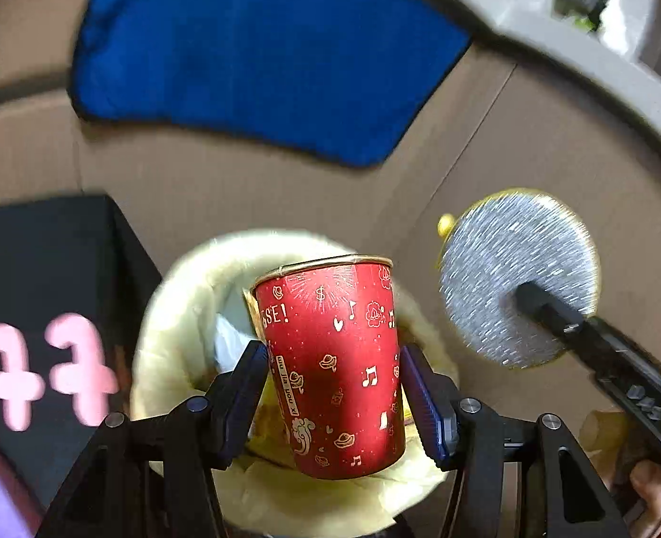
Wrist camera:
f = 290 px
> The red paper cup near (332,363) is how far from the camera?
The camera is 9.1 centimetres from the red paper cup near (332,363).
> Given the spot at pixel (143,413) and the pale yellow bag near (175,311), return the one closer to the camera.
Going with the spot at pixel (143,413).
> Compared with the spot at pixel (239,400), is the spot at pixel (175,234) farther from the camera?
yes
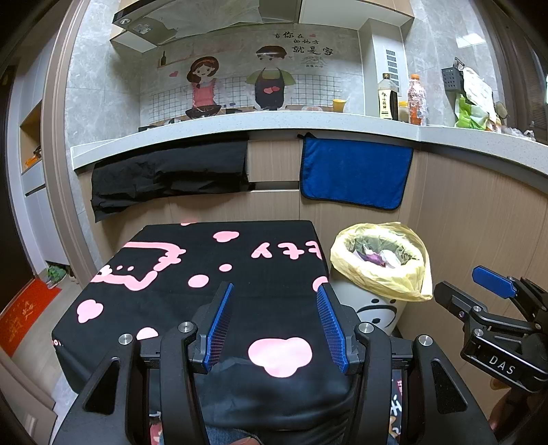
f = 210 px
> The spot at pixel (343,360) is how far from the camera?
The camera is 6.5 centimetres from the spot at pixel (343,360).
> Given the black pink-patterned table cloth near (206,274) and the spot at pixel (384,175), return the one closer to the camera.
Going with the black pink-patterned table cloth near (206,274).
> Compared with the spot at pixel (377,275), is the spot at pixel (169,87) farther from the camera?
yes
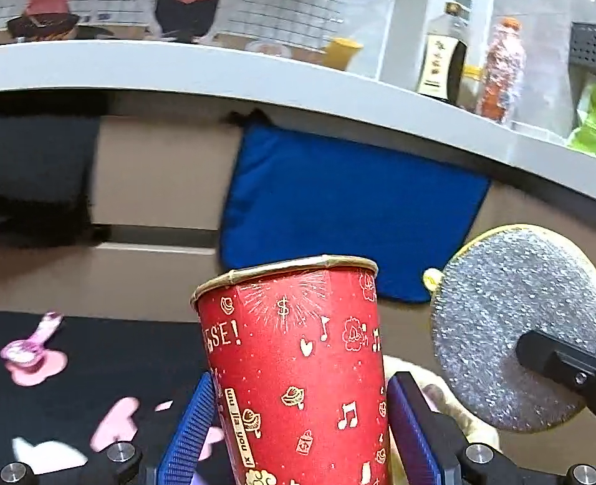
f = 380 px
> The red paper cup near (307,404) is how far from the camera?
The camera is 8.9 centimetres from the red paper cup near (307,404).
> Given the pink spoon near (33,345) and the spot at pixel (452,279), return the one closer to the camera.
Going with the spot at pixel (452,279).
> Compared with the spot at pixel (114,215), is the spot at pixel (385,465) farther from the camera?
no
